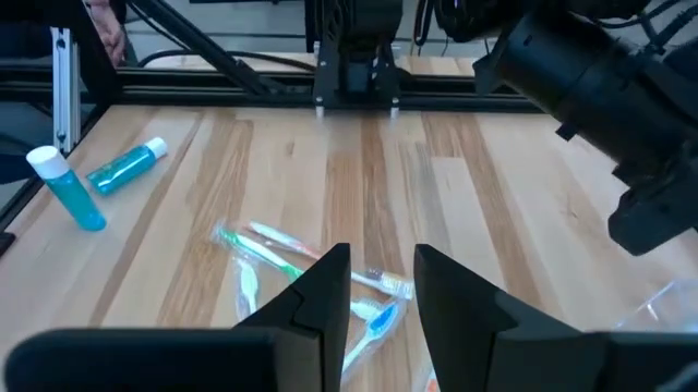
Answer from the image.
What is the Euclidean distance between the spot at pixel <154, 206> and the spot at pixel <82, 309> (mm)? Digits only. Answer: 120
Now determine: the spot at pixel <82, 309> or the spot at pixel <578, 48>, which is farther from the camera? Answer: spot at pixel <82, 309>
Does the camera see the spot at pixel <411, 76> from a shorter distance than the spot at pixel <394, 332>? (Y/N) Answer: N.
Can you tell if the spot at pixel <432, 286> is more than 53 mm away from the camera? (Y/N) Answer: Y.
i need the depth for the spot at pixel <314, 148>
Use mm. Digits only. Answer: 455
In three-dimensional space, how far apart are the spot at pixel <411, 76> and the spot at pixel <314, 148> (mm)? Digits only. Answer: 205
